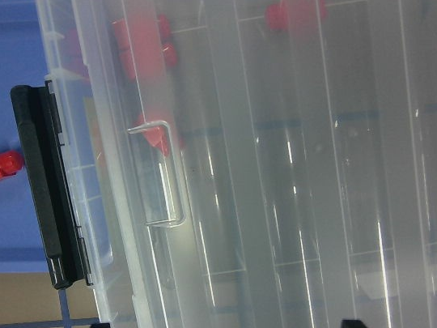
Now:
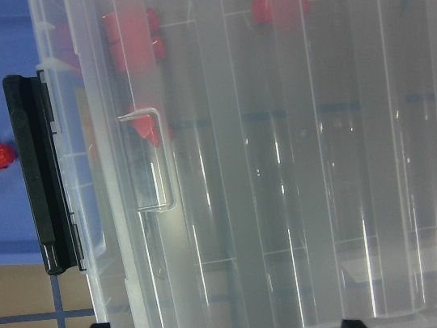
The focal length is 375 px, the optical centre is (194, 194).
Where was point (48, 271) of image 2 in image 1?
[55, 285]
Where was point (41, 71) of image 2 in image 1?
[49, 82]
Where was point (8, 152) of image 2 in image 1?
[16, 159]
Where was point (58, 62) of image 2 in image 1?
[67, 72]
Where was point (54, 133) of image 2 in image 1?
[62, 145]
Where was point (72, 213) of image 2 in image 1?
[79, 226]
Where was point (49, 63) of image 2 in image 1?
[58, 73]
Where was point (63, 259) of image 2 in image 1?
[70, 272]
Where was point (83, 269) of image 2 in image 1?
[90, 283]
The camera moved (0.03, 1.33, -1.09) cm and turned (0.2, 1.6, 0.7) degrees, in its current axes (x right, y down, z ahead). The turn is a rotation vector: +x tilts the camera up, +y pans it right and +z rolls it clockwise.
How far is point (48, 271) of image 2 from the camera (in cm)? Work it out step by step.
Same point in image 1: (55, 285)
Lens distortion: small
Corrected for the turn = (55, 285) rotated by (-0.2, -1.6, -0.7) degrees = (44, 289)
Shift in y = 289 - 271 = 18 px
Pixels from centre = 289 - 194 = 95 px
Depth = (focal length * move down - pixels from centre * move ahead) / shift = (375 * 1.33 - 95 * (-1.09)) / 18 = (498.75 - (-103.55)) / 18 = 602.3 / 18 = 33.5 cm
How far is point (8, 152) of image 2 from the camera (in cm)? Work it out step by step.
Same point in image 1: (16, 159)
Lens distortion: small
Corrected for the turn = (16, 159) rotated by (-0.2, -1.6, -0.7) degrees = (3, 162)
Shift in y = 162 - 152 = 10 px
Pixels from centre = 162 - 194 = -32 px
Depth = (focal length * move down - pixels from centre * move ahead) / shift = (375 * 1.33 - (-32) * (-1.09)) / 10 = (498.75 - 34.88) / 10 = 463.87 / 10 = 46.4 cm
